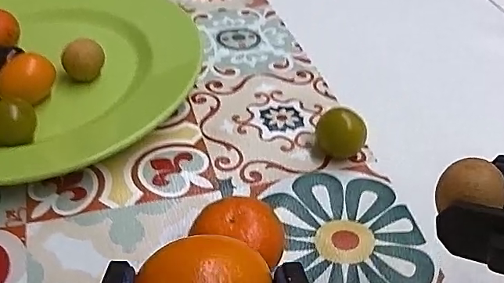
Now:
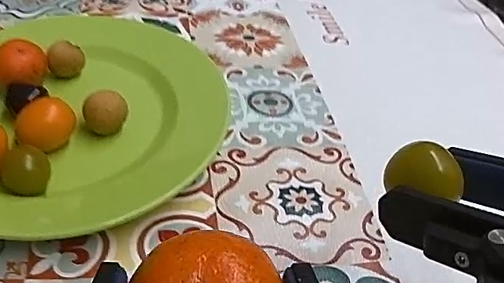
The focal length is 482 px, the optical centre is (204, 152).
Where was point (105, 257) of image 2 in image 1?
[102, 191]
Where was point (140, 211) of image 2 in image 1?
[128, 142]
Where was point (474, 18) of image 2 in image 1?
out of view
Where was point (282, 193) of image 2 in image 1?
[263, 114]
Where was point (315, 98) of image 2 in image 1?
[281, 31]
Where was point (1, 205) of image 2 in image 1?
out of view
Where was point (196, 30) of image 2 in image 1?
out of view
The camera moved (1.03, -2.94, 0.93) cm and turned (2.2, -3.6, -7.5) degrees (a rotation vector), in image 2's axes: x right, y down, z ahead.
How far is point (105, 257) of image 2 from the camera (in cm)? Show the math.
Match in image 1: (102, 191)
Lens distortion: small
With the camera's turn undone = (102, 191) rotated by (-2.2, 3.6, 7.5) degrees = (128, 197)
Shift in y = 197 - 257 = -60 px
Pixels from centre = 197 - 152 = 45 px
Depth = (focal length · move down - pixels from centre · move ahead) / shift = (482 · (-2.94) - 45 · 0.93) / (-60) = (-1417.08 - 41.85) / (-60) = -1458.93 / (-60) = 24.3 cm
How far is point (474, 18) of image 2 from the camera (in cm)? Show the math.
Match in image 1: out of view, so can't triangulate
Estimated depth ≈ 49.9 cm
